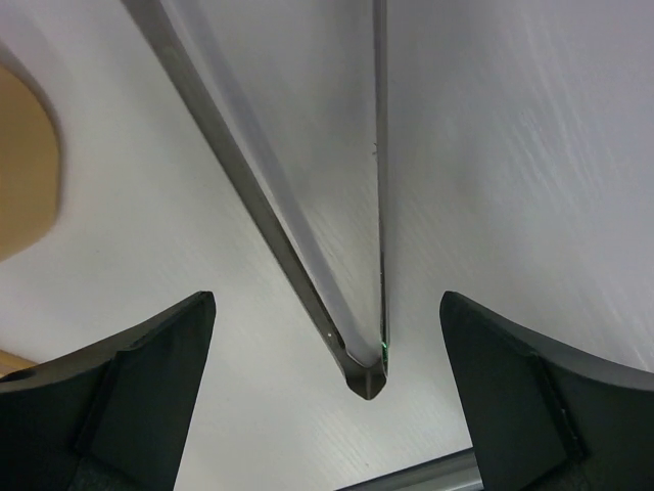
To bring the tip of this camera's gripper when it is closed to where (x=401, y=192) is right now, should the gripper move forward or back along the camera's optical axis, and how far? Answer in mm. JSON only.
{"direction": "forward", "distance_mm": 35}

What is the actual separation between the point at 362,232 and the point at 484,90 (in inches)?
3.18

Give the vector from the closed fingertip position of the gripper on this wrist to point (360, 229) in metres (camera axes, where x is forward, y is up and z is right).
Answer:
(0.045, 0.029, 0.016)

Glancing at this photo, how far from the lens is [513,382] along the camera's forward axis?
9.3 centimetres

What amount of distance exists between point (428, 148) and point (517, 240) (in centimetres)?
6.1

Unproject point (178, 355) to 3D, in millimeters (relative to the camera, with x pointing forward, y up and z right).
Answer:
(116, -31, -44)

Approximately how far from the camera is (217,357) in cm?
24.2

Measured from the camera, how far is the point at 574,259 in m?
0.186

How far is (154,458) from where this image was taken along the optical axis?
0.100m

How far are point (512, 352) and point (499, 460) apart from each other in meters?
0.031

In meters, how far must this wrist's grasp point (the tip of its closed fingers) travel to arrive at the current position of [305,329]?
0.080

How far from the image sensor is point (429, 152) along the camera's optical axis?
175 mm

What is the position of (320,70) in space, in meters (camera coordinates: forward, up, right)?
(0.167, 0.075, -0.005)

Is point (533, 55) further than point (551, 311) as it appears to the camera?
No

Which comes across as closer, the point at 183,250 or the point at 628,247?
the point at 628,247

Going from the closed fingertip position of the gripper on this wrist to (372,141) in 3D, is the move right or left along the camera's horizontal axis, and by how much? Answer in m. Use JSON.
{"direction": "right", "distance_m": 0.020}

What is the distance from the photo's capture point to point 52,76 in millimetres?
183

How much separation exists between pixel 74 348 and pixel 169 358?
0.194 m

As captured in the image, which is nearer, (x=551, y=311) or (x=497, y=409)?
(x=497, y=409)

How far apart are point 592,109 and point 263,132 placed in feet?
0.451

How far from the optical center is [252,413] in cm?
25.8

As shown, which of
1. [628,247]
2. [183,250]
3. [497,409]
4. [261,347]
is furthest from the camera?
[261,347]

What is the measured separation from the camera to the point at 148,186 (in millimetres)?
200

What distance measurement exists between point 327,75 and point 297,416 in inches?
7.89

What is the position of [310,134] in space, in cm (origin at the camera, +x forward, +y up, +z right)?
(17.8, 5.1, -0.9)

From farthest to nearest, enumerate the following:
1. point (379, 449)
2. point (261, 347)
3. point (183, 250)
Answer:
point (379, 449), point (261, 347), point (183, 250)

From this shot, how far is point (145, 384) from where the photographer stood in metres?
0.096
